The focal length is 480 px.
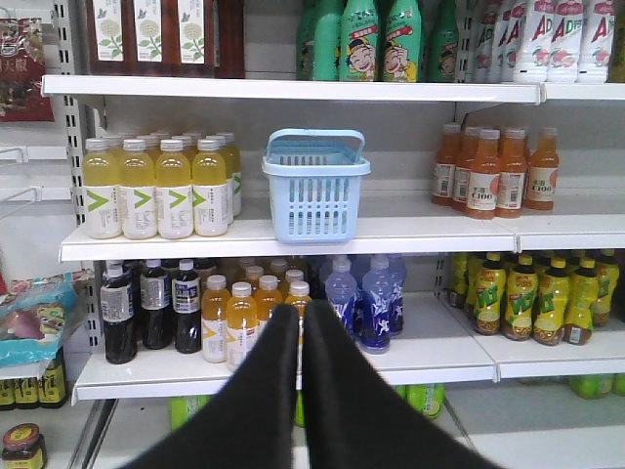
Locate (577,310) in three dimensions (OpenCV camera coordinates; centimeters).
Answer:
(63.7, 21.4, 111.9)

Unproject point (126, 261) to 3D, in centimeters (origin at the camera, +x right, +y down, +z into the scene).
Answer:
(-38.6, 9.9, 107.4)

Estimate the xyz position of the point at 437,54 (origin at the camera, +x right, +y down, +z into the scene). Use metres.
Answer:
(0.319, -0.381, 1.132)

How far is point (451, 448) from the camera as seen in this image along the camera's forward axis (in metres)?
0.062

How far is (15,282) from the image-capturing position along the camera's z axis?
4.047 feet

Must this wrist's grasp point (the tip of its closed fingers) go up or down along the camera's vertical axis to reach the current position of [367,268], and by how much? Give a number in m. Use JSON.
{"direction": "down", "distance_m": 0.087}

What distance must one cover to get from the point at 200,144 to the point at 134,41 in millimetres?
206

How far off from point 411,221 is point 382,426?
3.374 ft

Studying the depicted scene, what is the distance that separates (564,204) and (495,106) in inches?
12.02

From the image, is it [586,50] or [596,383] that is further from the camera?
[596,383]

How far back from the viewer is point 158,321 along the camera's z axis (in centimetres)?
107.8

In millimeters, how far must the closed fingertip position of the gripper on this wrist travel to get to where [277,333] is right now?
24

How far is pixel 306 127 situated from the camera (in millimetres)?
1234

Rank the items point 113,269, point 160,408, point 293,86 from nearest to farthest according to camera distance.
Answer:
point 293,86 → point 113,269 → point 160,408

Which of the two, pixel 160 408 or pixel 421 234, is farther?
pixel 160 408

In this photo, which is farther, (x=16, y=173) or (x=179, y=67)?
(x=16, y=173)

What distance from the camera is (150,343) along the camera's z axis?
3.567 ft

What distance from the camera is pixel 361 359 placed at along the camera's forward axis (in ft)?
0.288

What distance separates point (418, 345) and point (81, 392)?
28.75 inches

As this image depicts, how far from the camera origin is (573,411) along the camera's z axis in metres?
1.293

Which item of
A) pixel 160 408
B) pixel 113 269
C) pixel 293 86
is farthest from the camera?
pixel 160 408

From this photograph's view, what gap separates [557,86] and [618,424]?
0.916m

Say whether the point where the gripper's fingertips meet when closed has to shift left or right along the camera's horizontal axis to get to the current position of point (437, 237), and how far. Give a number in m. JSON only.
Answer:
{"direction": "right", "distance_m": 0.274}

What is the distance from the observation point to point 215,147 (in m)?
0.908

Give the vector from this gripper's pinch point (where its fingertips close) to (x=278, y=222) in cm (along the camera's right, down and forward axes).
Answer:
(-4.1, -2.0, 76.9)

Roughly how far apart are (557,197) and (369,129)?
535mm

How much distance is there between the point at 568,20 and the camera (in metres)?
0.958
